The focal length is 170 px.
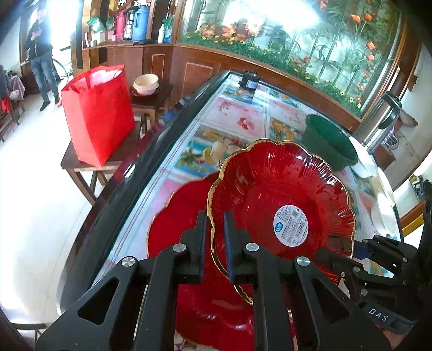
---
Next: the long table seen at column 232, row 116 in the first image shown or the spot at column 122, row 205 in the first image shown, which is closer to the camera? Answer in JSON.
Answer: {"answer": "spot at column 122, row 205 in the first image shown"}
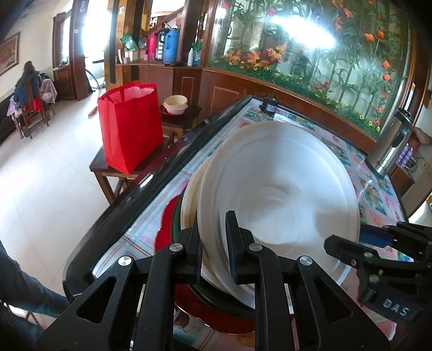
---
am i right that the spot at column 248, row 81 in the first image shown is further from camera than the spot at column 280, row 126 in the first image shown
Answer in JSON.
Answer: {"answer": true}
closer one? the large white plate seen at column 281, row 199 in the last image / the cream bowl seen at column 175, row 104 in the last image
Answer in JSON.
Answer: {"answer": "large white plate"}
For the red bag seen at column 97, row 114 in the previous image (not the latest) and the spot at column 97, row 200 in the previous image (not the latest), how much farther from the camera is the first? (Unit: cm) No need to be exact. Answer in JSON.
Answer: {"answer_cm": 18}
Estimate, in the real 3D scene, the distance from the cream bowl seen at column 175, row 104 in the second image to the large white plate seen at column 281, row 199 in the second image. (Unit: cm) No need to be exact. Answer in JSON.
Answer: {"answer_cm": 100}
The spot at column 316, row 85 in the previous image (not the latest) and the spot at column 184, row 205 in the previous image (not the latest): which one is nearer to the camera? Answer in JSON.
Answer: {"answer": "spot at column 184, row 205 in the previous image (not the latest)"}
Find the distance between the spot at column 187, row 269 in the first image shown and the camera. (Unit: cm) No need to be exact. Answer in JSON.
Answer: {"answer_cm": 7}
